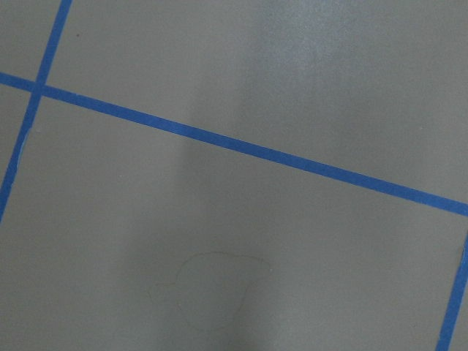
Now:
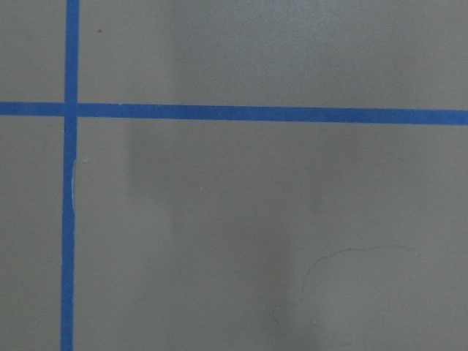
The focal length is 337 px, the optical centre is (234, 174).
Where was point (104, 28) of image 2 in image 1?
[82, 34]
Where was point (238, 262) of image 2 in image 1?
[133, 240]
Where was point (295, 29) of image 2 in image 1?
[223, 73]
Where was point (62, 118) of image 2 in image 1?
[30, 93]
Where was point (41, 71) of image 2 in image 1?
[24, 53]
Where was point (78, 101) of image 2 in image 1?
[46, 83]
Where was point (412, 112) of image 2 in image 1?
[294, 157]
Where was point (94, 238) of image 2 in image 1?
[26, 193]
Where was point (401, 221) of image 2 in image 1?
[266, 240]
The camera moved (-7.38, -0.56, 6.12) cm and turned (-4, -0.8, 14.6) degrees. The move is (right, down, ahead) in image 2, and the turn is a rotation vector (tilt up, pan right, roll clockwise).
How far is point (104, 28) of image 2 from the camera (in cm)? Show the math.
Match in image 1: (82, 34)
Lens distortion: small
With the camera's turn undone = (82, 34) rotated by (4, 0.8, -14.6) degrees = (50, 51)
Shift in x = 50 − 104 = -54 px
Pixels from centre = 50 − 234 = -184 px
Depth = (focal length × move right − pixels from centre × move ahead) ÷ shift = (337 × (-7.38) − (-184) × 6.12) ÷ (-54) = (-2487.06 − (-1126.08)) ÷ (-54) = -1360.98 ÷ (-54) = 25.2 cm
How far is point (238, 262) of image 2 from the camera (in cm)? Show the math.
Match in image 1: (133, 240)
Lens distortion: small
With the camera's turn undone = (133, 240) rotated by (4, 0.8, -14.6) degrees = (156, 238)
Shift in x = 156 − 238 = -82 px
Pixels from centre = 156 − 234 = -78 px
Depth = (focal length × move right − pixels from centre × move ahead) ÷ shift = (337 × (-7.38) − (-78) × 6.12) ÷ (-82) = (-2487.06 − (-477.36)) ÷ (-82) = -2009.7 ÷ (-82) = 24.5 cm
